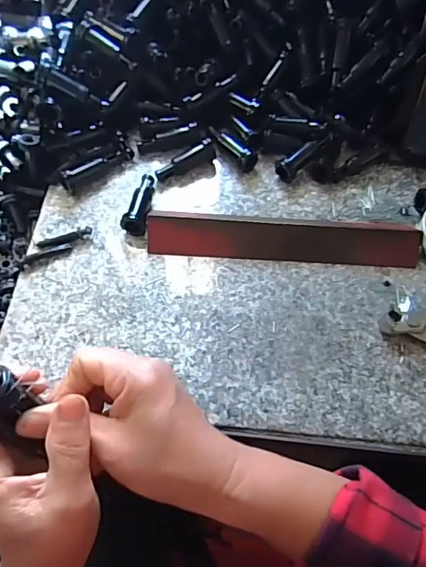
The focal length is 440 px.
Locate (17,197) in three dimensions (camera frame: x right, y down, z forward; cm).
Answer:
(-19.3, -8.1, 46.4)

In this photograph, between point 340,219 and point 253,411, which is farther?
point 340,219

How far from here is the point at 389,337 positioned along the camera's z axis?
39.4 cm

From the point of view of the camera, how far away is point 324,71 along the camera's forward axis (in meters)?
0.496

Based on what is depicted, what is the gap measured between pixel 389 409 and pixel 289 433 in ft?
0.296

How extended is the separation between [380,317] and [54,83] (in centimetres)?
37.4

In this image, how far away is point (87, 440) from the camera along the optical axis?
0.782ft

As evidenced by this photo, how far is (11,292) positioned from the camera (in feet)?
1.353

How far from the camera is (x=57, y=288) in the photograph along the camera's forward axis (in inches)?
16.21

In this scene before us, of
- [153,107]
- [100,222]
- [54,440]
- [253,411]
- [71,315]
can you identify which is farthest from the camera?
[153,107]

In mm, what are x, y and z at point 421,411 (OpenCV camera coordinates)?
(179, 112, 361)

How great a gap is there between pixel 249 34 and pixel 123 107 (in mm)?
163

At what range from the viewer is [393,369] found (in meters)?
0.379

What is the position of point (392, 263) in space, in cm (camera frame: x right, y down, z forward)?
(18.1, -1.7, 43.7)

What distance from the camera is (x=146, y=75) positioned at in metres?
0.497

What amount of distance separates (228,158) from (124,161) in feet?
0.358

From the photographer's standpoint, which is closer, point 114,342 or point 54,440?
point 54,440

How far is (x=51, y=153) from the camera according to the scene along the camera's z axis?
46.3 centimetres

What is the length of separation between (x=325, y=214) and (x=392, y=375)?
0.180 meters

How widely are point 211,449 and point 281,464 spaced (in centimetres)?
5.1

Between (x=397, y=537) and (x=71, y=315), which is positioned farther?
(x=71, y=315)

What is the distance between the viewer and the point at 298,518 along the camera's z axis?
0.245 metres

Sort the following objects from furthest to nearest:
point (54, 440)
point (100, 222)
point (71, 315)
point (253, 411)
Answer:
1. point (100, 222)
2. point (71, 315)
3. point (253, 411)
4. point (54, 440)
